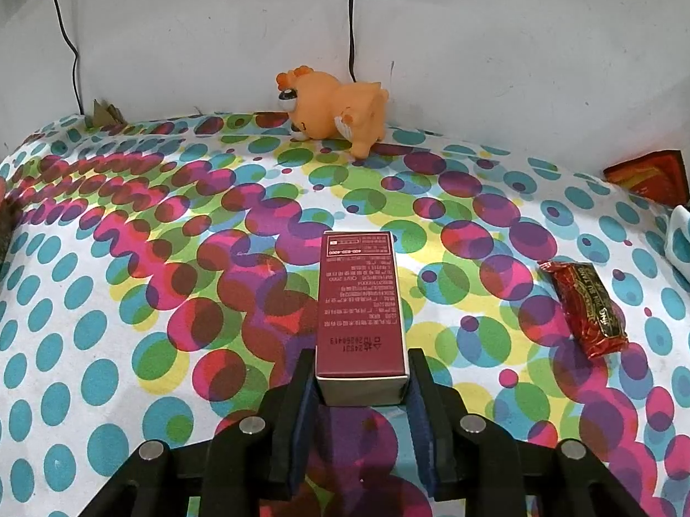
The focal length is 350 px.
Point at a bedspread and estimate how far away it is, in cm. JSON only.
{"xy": [154, 294], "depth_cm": 15.1}
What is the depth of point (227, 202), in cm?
19.3
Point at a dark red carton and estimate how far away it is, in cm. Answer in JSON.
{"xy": [360, 339], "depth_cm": 10.6}
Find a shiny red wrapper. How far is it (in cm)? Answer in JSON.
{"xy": [593, 322], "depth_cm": 11.9}
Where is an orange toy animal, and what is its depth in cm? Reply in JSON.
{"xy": [323, 107], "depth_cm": 19.9}
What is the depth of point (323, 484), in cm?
10.1
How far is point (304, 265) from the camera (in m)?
0.161
